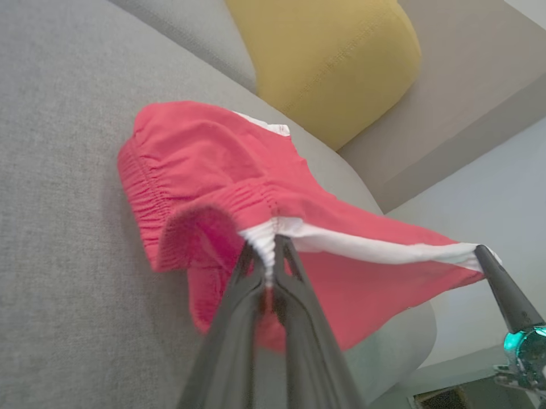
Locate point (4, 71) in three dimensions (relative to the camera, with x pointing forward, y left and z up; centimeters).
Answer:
(16.1, 16.4, 8.2)

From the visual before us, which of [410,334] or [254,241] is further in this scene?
[410,334]

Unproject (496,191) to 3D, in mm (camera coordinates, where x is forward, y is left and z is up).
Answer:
(852, -688, 41)

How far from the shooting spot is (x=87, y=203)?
15.8cm

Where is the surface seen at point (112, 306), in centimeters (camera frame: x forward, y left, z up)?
(14.2, 8.6, -5.4)

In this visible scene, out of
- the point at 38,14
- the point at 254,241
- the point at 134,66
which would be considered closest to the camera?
the point at 254,241

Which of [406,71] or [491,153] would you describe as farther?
[491,153]

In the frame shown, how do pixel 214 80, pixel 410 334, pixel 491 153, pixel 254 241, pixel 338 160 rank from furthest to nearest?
1. pixel 491 153
2. pixel 338 160
3. pixel 410 334
4. pixel 214 80
5. pixel 254 241

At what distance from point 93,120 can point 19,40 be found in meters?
0.07

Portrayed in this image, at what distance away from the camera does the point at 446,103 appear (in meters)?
0.76

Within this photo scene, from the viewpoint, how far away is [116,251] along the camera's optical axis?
157mm

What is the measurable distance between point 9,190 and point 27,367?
3.36 inches

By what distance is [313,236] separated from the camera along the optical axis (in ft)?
0.39

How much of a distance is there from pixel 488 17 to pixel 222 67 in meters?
0.71

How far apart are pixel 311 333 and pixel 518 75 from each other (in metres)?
0.90

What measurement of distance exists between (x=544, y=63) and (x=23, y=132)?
3.129 ft

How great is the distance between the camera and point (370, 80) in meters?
0.71

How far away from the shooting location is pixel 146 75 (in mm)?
264

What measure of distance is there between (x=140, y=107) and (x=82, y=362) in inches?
7.55

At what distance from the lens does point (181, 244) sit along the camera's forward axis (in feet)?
0.45

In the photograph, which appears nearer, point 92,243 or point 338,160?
point 92,243

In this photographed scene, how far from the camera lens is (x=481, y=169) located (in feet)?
2.92

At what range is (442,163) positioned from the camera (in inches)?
33.41
